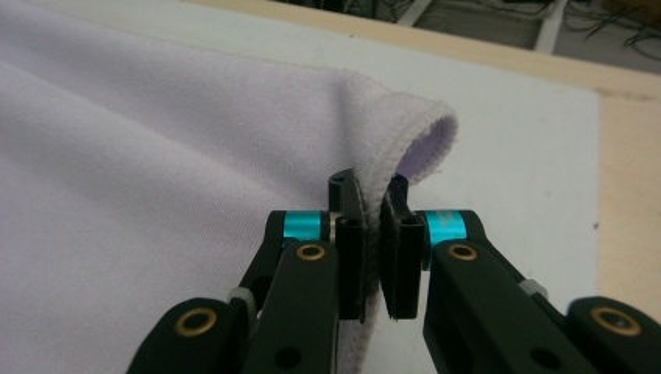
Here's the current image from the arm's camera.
Q: the mat @ (530, 156) vs the towel @ (156, 156), which is further away
A: the mat
Q: The towel @ (156, 156) from the mat @ (530, 156), distance? Measure in mm.
A: 214 mm
Q: What's the camera's distance to the point at (133, 328)? Measure in mm.
A: 129 mm
Q: Estimate the distance between the camera and the point at (412, 324). Measure in mm.
A: 145 mm
Q: what is distance of the point at (476, 136) to the camera
Measure in mm.
A: 217 mm
Q: Depth to the point at (50, 328), please. Measure in mm.
A: 132 mm
Q: Could you estimate how far the point at (480, 240) is from the camera? Measure in mm.
A: 77 mm
